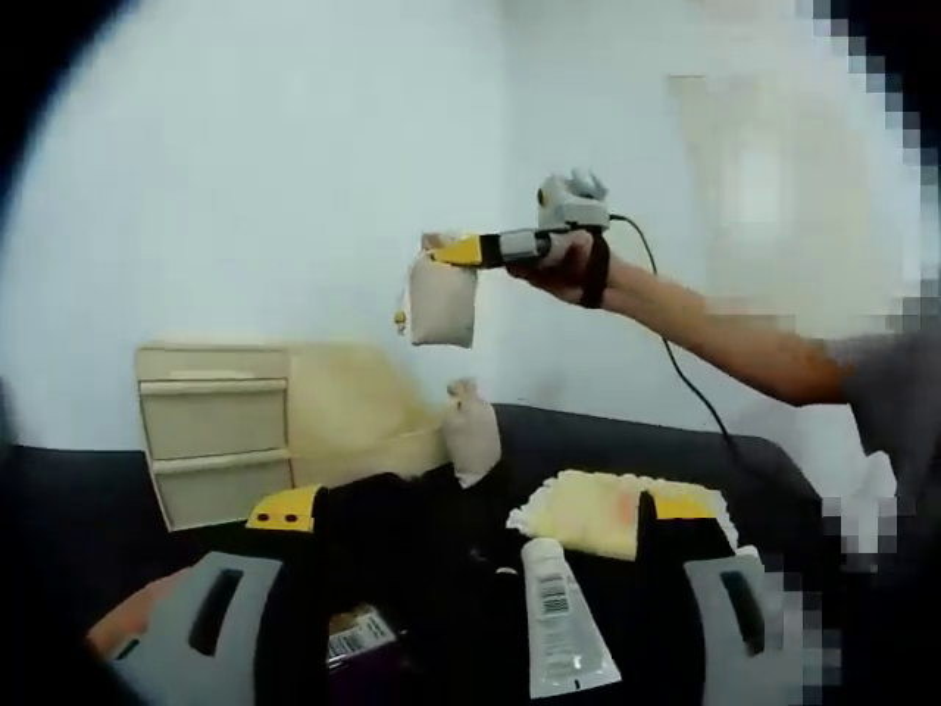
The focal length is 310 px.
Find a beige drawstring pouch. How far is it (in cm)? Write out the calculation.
Location: (472, 433)
Edges: (460, 379), (480, 480)
Span in the image = √((480 - 460)² + (480 - 379)²) = 103 px
Real span ≈ 11.6 cm
Depth = focal length × real span / span in the image = 310 × 11.6 / 103 = 34.9 cm
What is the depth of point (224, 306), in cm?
31.5
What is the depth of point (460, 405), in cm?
33.6
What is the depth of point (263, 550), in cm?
5.8
